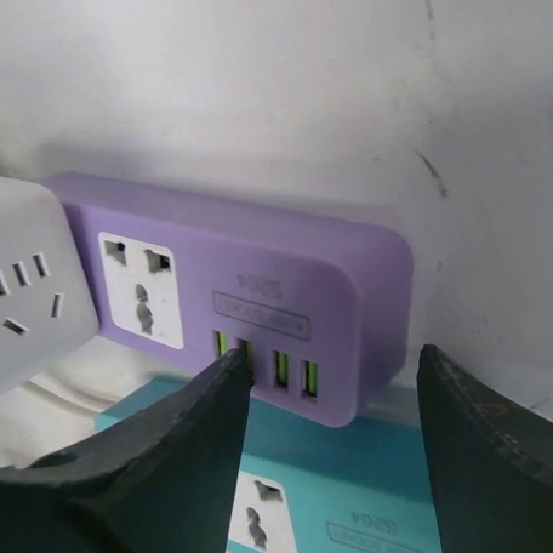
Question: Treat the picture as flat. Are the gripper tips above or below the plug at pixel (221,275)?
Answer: Below.

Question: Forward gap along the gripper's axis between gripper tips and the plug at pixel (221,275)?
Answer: 0.4 inches.

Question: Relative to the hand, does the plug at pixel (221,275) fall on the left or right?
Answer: Left.

